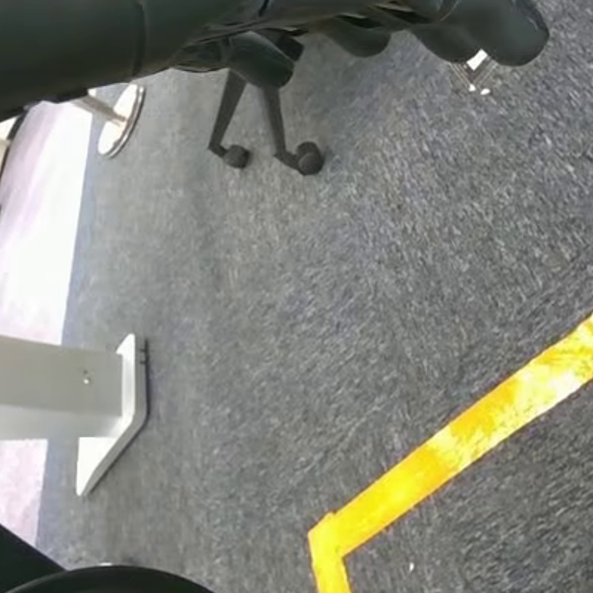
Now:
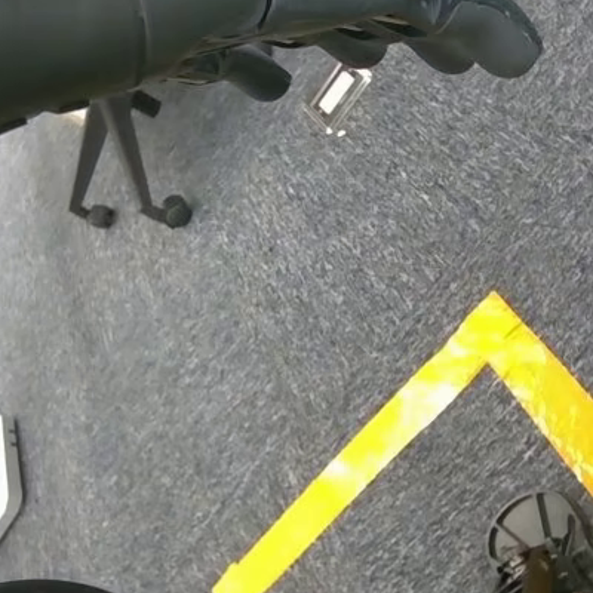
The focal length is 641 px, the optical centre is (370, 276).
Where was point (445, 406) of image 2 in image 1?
[566, 396]
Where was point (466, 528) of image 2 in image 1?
[574, 527]
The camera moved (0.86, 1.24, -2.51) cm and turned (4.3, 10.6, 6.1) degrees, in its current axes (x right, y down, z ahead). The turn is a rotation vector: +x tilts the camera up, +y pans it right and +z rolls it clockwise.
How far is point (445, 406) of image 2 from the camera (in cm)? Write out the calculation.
Match in image 1: (566, 396)
Lens distortion: small
Corrected for the turn = (566, 396) rotated by (-4.3, -10.6, -6.1) degrees = (458, 426)
Parallax in y = 426 - 406 = 20 px
Pixels from centre = 426 - 276 = 150 px
Depth = (focal length * move down - pixels from centre * move ahead) / parallax = (641 * 1.24 - 150 * (-2.51)) / 20 = (794.84 - (-376.5)) / 20 = 1171.34 / 20 = 58.6 cm
